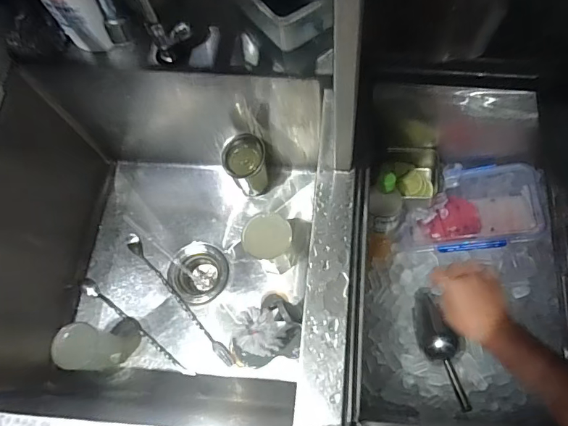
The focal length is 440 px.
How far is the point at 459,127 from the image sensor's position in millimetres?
842

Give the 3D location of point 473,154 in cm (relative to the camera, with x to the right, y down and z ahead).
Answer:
(37.6, -11.5, 84.5)

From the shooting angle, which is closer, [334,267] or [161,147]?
[334,267]

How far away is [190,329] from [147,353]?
0.084 m

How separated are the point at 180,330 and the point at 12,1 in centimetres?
56.4

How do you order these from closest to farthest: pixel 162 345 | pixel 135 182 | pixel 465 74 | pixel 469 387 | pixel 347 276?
pixel 347 276, pixel 465 74, pixel 469 387, pixel 162 345, pixel 135 182

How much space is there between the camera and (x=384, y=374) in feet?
2.566

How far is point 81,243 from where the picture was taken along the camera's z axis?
0.865m

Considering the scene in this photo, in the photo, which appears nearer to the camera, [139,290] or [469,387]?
[469,387]

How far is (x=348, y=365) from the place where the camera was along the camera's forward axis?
0.491 m

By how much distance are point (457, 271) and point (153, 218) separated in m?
0.580

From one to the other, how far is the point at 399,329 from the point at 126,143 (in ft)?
2.189

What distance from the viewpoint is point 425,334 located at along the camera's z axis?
77.0 cm

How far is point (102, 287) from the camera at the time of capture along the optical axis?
85.3 centimetres

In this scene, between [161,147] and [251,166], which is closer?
[251,166]

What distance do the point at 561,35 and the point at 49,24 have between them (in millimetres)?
706

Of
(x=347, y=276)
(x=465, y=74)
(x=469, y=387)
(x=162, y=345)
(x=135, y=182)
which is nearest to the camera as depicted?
(x=347, y=276)

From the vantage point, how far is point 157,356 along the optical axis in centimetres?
80.2

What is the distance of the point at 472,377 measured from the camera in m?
0.723

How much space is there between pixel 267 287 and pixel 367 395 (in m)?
0.260

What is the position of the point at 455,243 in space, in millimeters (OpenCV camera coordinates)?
(313, 56, 783)

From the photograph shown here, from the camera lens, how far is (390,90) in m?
0.679

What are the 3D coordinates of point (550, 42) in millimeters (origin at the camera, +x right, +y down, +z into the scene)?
(357, -228, 557)
